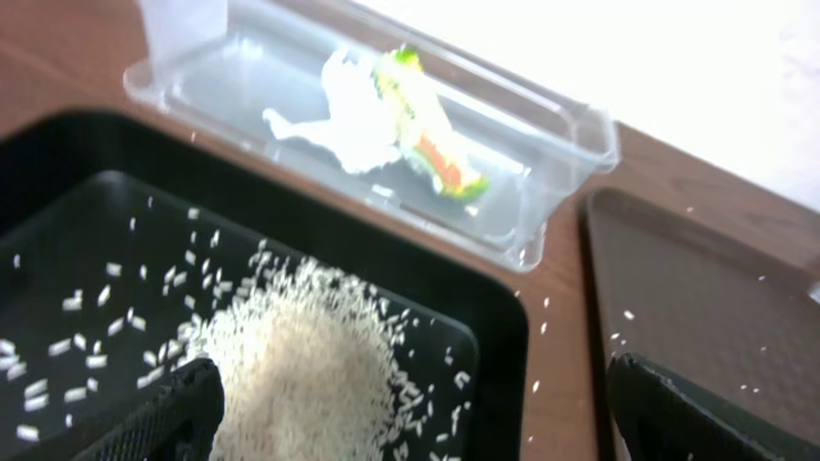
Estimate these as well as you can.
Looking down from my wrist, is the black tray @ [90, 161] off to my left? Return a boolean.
True
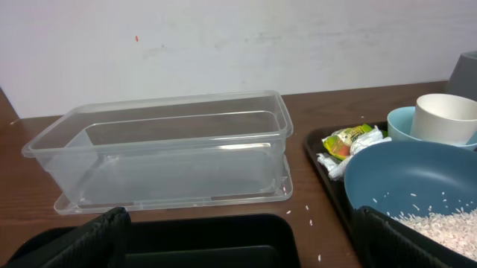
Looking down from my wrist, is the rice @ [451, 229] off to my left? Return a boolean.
False
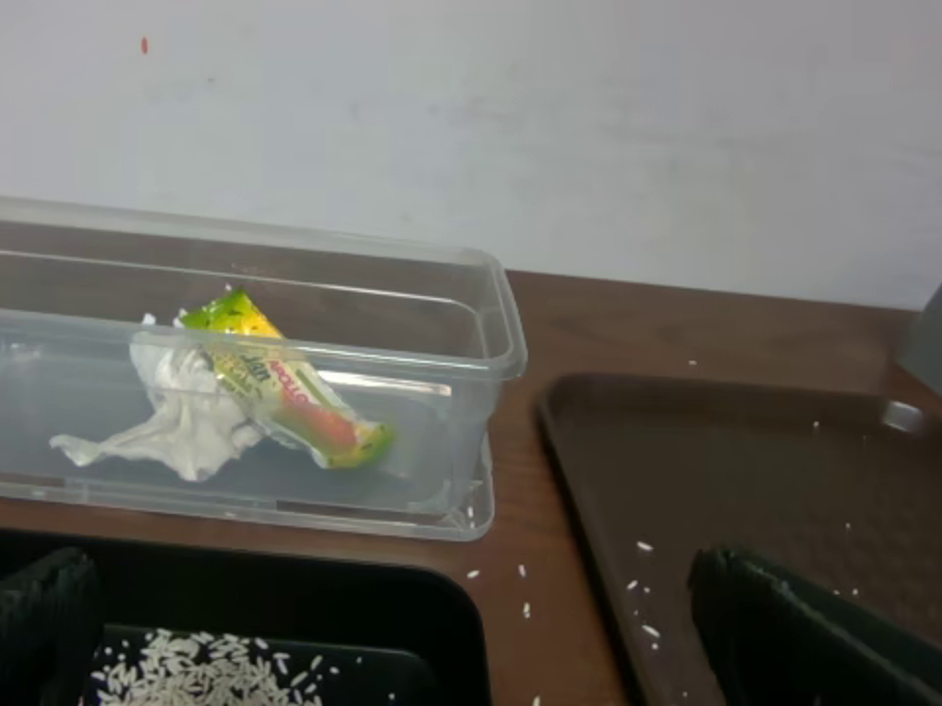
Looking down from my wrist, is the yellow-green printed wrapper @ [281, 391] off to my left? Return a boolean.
True
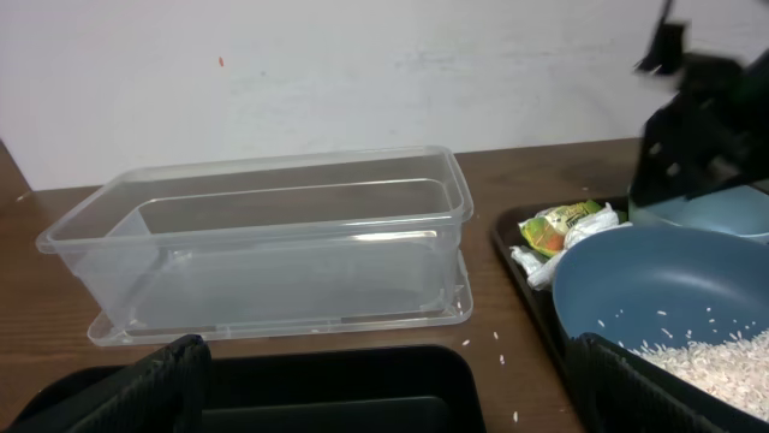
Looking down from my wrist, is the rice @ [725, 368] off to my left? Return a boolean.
False
